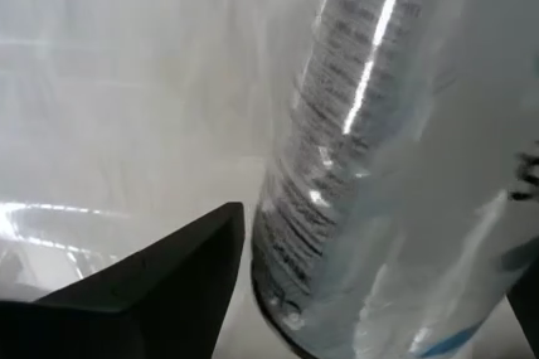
the white canned beverage offset left or right of the gripper: Right by 0.008 metres
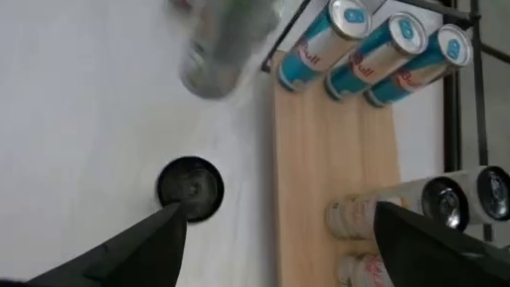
the light-brown shelf board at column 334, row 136 offset left or right of the gripper: Right by 0.107 metres
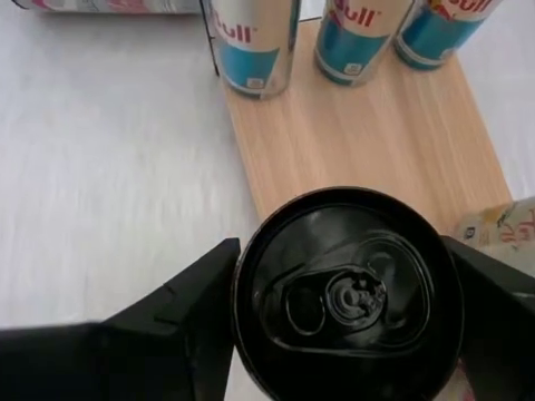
the light-brown shelf board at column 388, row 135 offset left or right of the gripper: Right by 0.056 metres
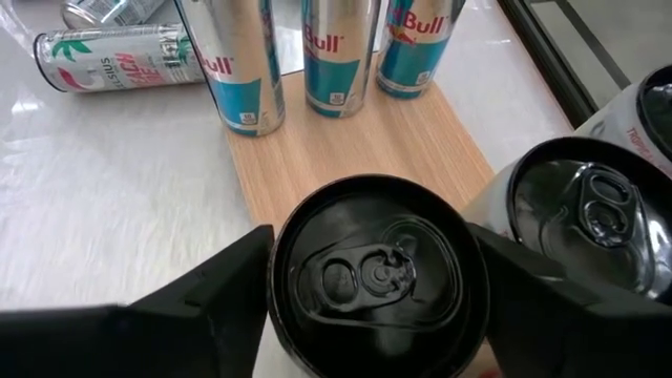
the white can at column 631, row 124 offset left or right of the gripper: Right by 0.094 metres
